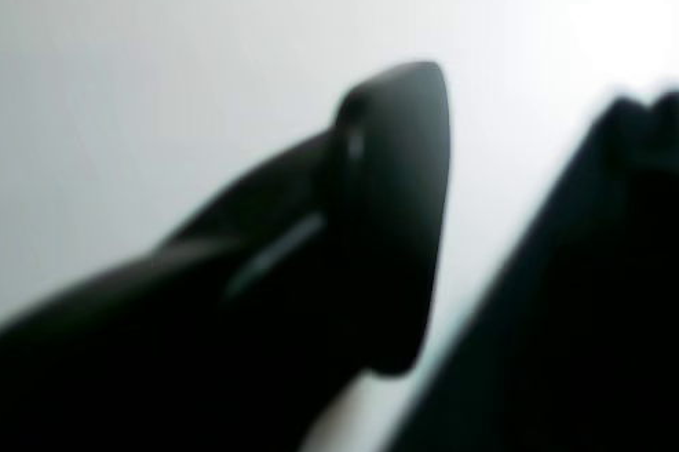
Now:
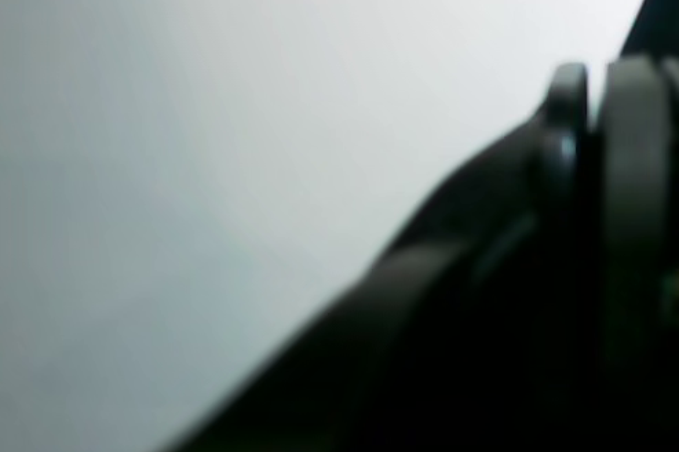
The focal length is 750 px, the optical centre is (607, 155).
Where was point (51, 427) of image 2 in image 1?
out of view
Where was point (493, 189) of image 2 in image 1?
on the gripper
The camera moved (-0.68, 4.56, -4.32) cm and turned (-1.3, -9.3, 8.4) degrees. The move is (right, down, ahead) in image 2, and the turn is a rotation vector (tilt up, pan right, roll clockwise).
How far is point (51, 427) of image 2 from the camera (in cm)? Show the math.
In image 1: out of view, so can't triangulate
Depth by eye ≈ 16.0 cm
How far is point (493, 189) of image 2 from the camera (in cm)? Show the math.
In image 1: it moves with the camera, so can't triangulate
Depth by eye ≈ 9.5 cm
